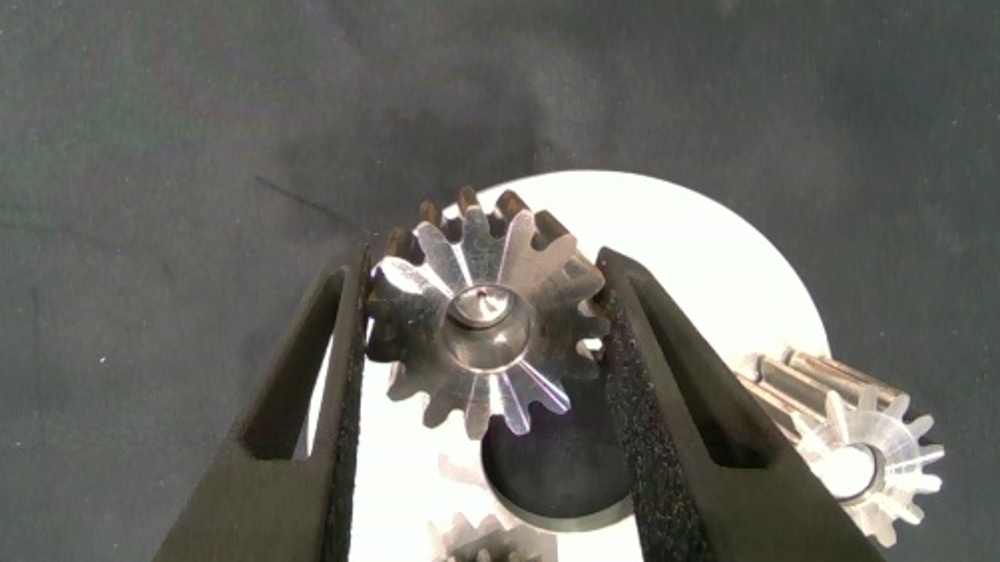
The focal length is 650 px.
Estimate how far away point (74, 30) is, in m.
0.15
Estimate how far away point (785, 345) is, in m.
0.16
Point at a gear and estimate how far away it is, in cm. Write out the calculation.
Pixel: (487, 285)
Edges: (488, 216), (488, 427)
Size in pixels = 427 - 216 = 211 px
Physical size ≈ 3.8 cm
Distance from the camera = focal length * physical size / size in pixels = 650 * 3.8 / 211 = 11.7 cm
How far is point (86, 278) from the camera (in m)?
0.16
